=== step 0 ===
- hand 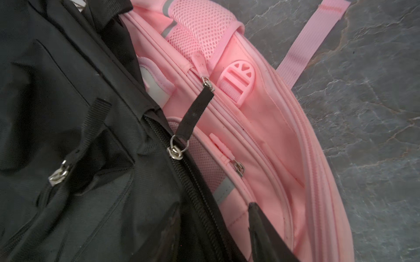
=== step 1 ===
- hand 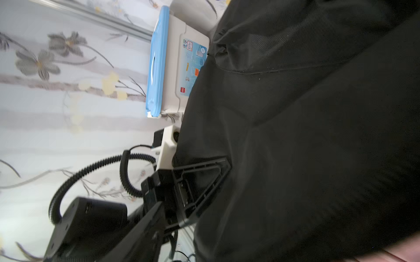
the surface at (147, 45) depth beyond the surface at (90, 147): 0.10 metres
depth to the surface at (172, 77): 0.50 metres
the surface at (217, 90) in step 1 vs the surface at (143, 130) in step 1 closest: the surface at (217, 90) in step 1
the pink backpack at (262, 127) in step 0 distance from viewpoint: 0.14 metres
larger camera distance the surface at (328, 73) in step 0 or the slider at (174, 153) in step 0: the surface at (328, 73) in step 0
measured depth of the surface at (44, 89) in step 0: 0.13 metres
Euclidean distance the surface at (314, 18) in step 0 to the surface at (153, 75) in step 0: 0.18 metres
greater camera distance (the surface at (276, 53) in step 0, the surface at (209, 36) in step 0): the surface at (276, 53) in step 0
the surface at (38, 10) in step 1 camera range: 0.51 metres
